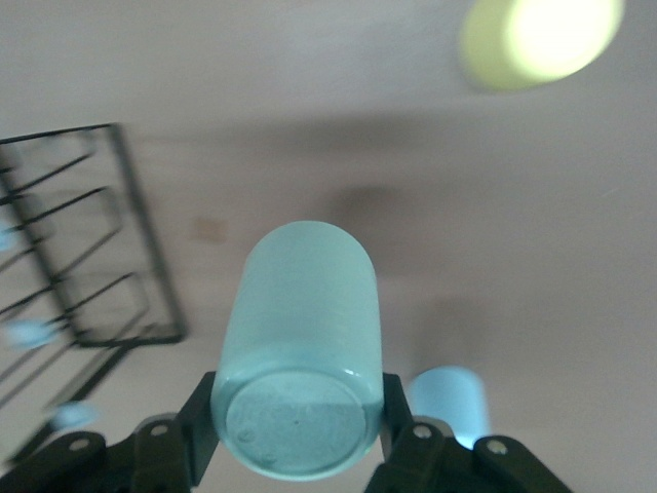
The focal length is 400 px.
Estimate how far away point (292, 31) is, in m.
0.302
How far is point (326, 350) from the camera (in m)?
0.122
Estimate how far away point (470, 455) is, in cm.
10.7
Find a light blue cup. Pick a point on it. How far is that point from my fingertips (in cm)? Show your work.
Where the fingertips would meet: pixel (304, 392), depth: about 16.4 cm
Light blue cup: pixel (298, 392), depth: about 12.3 cm
Forward = object depth - fingertip depth = 12.3 - 16.4 = -4.1 cm
Right of the fingertips: about 0.1 cm
Down from the fingertips: about -1.5 cm
Distance = sqrt(forward^2 + right^2 + down^2) = sqrt((-4.1)^2 + 0.1^2 + (-1.5)^2) = 4.4 cm
